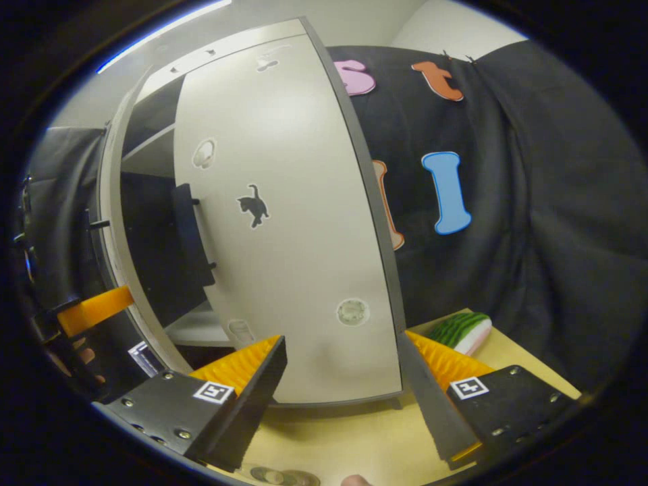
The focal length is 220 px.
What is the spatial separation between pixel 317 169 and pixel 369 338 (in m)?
0.264

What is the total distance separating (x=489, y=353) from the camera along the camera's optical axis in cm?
38.4

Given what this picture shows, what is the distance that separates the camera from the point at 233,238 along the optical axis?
262mm

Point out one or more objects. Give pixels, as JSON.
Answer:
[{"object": "yellow tabletop", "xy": [352, 439]}]

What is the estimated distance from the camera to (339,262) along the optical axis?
0.258 m

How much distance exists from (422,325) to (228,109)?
34.19 inches

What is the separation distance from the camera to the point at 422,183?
1.930ft

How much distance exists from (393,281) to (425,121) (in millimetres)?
627

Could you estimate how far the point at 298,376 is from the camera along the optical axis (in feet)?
0.993

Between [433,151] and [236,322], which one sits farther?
[433,151]

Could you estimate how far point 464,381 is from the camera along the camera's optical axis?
59 millimetres

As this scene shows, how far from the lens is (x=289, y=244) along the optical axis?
0.258m

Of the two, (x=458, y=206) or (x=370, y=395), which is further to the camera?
(x=458, y=206)

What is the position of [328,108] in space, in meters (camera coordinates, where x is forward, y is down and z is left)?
(0.225, -0.196, -0.002)

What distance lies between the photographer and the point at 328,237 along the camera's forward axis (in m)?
0.253

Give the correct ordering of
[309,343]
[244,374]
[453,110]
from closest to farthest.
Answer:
[244,374] → [309,343] → [453,110]

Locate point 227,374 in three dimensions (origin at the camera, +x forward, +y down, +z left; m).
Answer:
(0.084, 0.077, 0.052)

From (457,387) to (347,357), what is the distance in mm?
262
